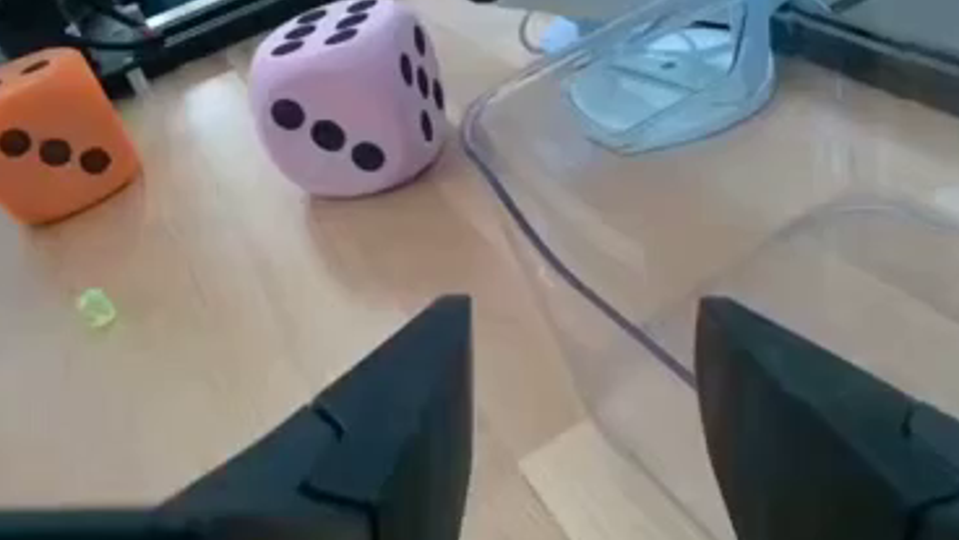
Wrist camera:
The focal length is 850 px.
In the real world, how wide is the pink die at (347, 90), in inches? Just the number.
3.7

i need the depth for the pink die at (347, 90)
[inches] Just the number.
15.7

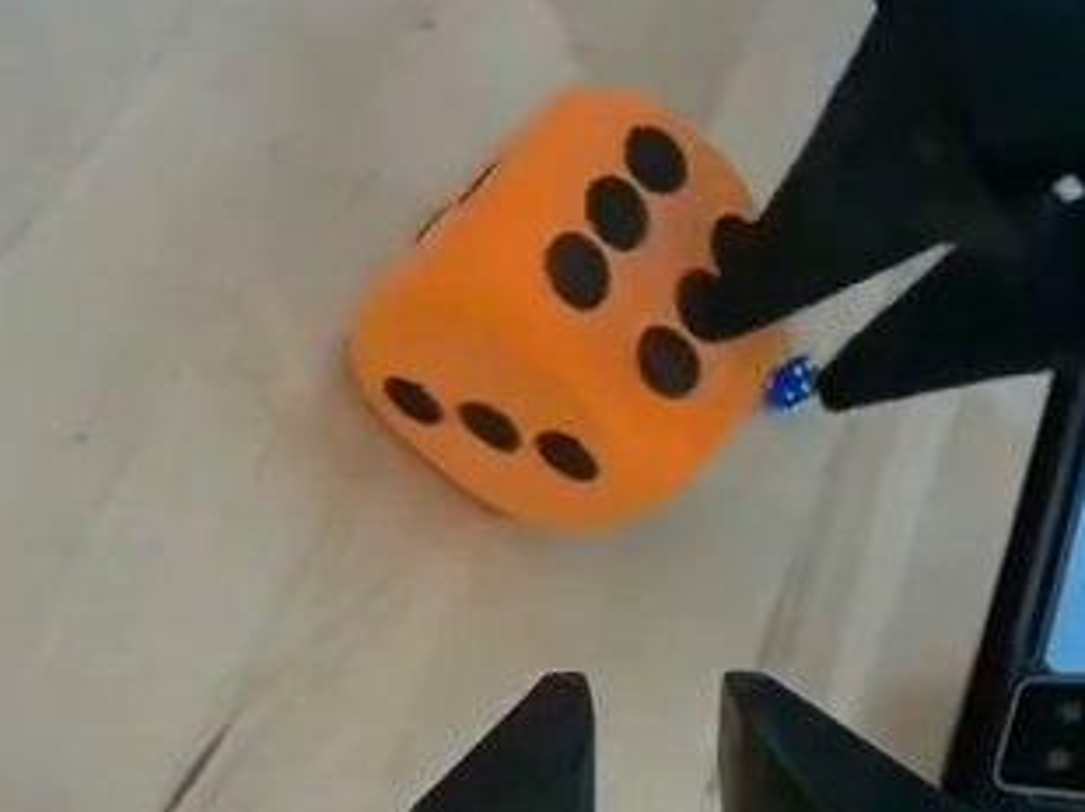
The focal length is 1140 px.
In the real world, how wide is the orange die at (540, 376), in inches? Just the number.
4.1

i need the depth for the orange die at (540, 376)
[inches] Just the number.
9.9

